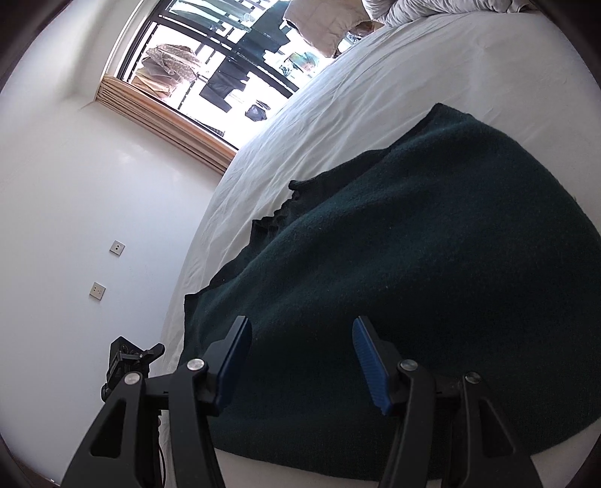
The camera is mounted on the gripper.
Depth reading at the bed at (357, 94)? Tell me briefly. -> Close to 0.361 m.
How far are the bed at (357, 94) and the spot at (212, 155) from each other? Tell me briefly. -> Approximately 2.152 m.
Estimate how far from the lens the spot at (483, 305) is. Answer in a sentence. -> The camera is 0.081 m from the spot at (483, 305).
what depth is the spot at (447, 207) at
Tell me briefly. -> Estimated at 0.115 m.
Tell me by how much the spot at (212, 155) is farther from the camera than the spot at (314, 392). Answer in a sentence. -> My estimate is 1.965 m.
Looking at this photo, is the spot at (459, 341) or the spot at (415, 295) farther from where the picture was taken? Tell me briefly. -> the spot at (415, 295)
Range to the spot at (358, 311)? Tell me briefly. -> Estimated at 0.129 m.
